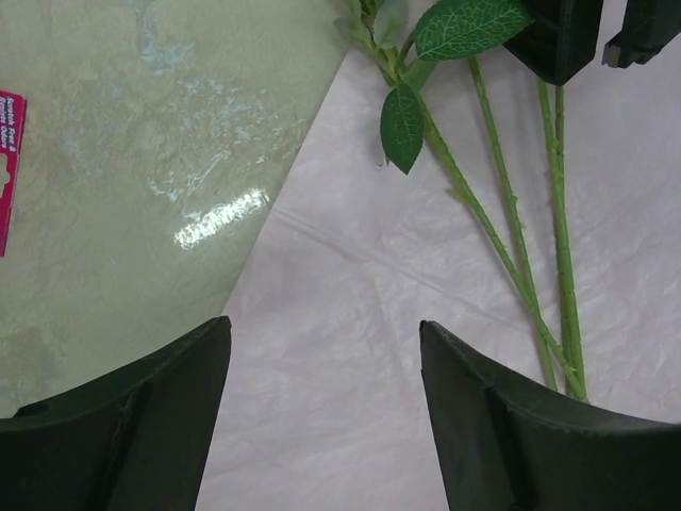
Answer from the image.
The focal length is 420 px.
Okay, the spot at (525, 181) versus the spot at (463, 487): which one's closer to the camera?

The spot at (463, 487) is nearer the lens.

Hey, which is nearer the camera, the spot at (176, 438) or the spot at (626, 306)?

The closer one is the spot at (176, 438).

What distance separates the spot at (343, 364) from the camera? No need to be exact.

Around 27 centimetres.

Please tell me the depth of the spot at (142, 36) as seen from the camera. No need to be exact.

Looks like 24 centimetres.

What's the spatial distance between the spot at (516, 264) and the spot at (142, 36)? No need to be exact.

About 27 centimetres, straight-line.

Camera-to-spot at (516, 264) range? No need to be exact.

Somewhere near 27 centimetres.

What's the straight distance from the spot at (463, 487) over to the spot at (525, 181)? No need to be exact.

I'd say 21 centimetres.

